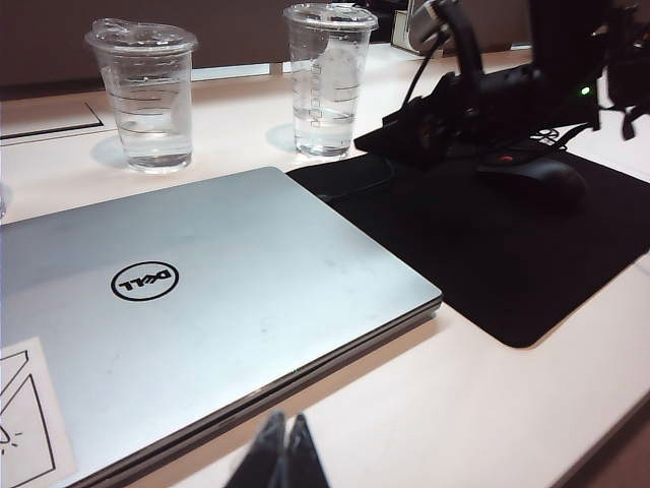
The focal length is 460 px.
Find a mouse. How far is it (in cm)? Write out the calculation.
Pixel: (542, 180)
Edge pixels: (527, 199), (535, 158)
Span in the image = √((535 − 527)² + (199 − 158)²) = 42 px
Real span ≈ 4.6 cm
Depth = focal length × real span / span in the image = 460 × 4.6 / 42 = 50.4 cm
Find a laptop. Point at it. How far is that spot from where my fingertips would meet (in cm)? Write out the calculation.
Where the fingertips would meet: at (288, 430), depth ≈ 9.5 cm
Laptop: at (184, 305), depth ≈ 28.3 cm
Ahead = object depth − fingertip depth = 28.3 − 9.5 = 18.8 cm
Right of the fingertips ≈ -8.2 cm
Down from the fingertips ≈ -0.1 cm
Total distance = √(ahead² + right² + down²) = √(18.8² + (-8.2)² + (-0.1)²) = 20.5 cm
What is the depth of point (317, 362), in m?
0.258
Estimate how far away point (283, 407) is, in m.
0.252
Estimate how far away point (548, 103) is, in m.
0.366
